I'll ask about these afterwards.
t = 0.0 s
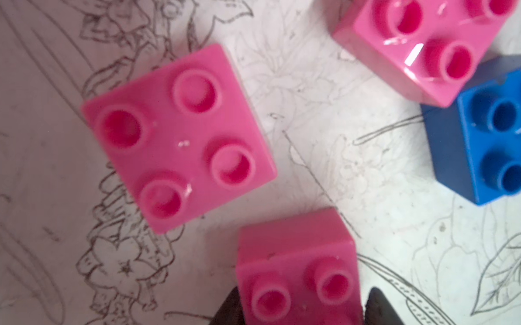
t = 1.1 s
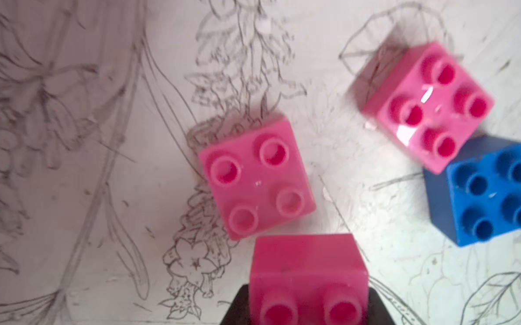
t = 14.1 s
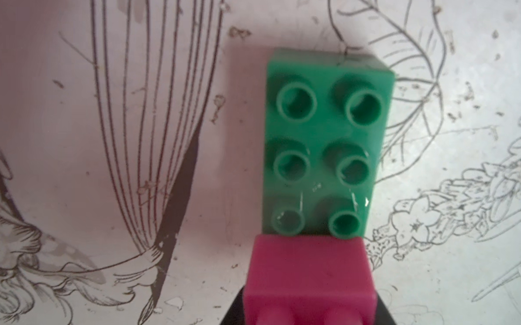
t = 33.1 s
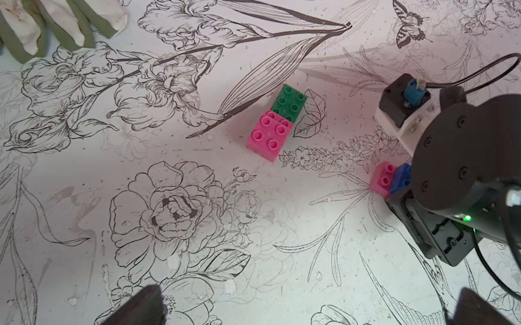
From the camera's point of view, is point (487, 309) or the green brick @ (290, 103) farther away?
the green brick @ (290, 103)
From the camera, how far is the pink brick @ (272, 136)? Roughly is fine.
28cm
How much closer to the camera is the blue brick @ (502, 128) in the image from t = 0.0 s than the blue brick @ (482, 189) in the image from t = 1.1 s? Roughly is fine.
3cm
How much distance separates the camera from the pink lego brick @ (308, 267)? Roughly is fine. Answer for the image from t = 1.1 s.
8cm
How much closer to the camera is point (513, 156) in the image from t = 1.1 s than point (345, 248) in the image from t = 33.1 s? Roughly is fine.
22cm
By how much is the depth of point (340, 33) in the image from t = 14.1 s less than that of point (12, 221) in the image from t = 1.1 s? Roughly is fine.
5cm
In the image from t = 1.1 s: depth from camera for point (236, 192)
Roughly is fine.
10cm
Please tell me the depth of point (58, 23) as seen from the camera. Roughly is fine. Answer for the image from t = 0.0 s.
8cm
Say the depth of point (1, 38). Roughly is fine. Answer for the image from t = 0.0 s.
8cm
